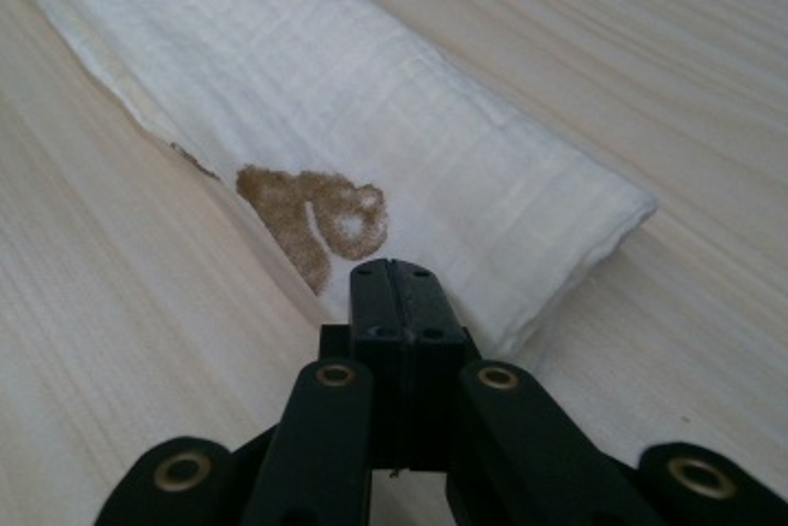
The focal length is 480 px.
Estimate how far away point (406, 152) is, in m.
0.122
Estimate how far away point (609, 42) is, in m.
0.154
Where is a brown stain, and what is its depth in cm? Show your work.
Position in the image: (349, 207)
Edges: (274, 236), (347, 180)
Apparent span = √((347 − 274)² + (236 − 180)²) = 92 px
Real span ≈ 2.4 cm
Depth = focal length × real span ÷ apparent span = 480 × 2.4 ÷ 92 = 12.5 cm
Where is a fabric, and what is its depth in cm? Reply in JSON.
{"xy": [384, 163], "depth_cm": 12.2}
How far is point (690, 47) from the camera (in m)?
0.151
